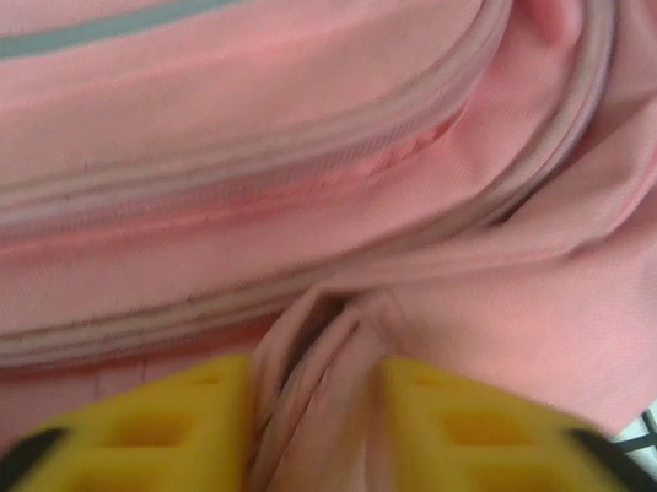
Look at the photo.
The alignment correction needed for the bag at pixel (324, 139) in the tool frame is 0.2 centimeters right and 3.6 centimeters up.
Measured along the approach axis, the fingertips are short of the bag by 3.6 centimeters.
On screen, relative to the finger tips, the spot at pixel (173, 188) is higher.
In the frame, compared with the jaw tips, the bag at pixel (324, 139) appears higher.
